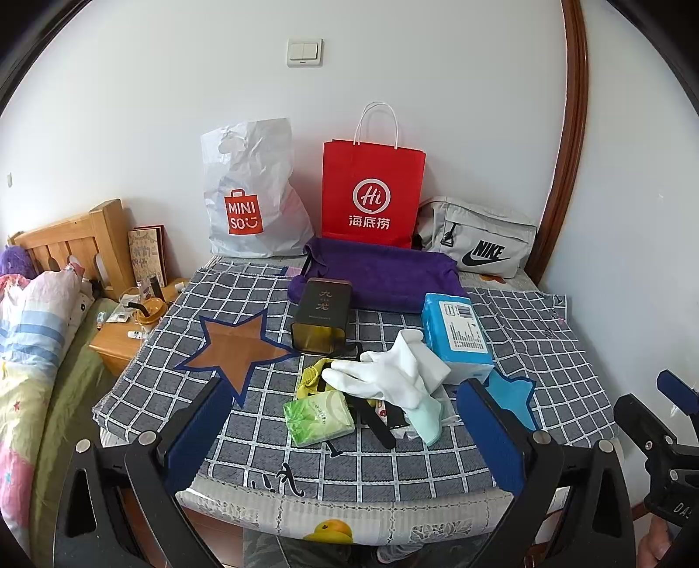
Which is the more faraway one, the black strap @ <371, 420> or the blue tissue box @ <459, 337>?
The blue tissue box lies farther out.
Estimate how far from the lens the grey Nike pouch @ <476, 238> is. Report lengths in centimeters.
Close to 60.4 cm.
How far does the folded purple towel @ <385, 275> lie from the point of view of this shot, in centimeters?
I'd say 59.4 cm.
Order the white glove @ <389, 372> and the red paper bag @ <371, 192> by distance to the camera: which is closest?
That would be the white glove.
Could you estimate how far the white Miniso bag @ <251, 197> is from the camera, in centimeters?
The white Miniso bag @ <251, 197> sits about 49.1 cm away.
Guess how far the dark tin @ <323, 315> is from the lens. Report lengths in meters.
Maybe 0.388 m.
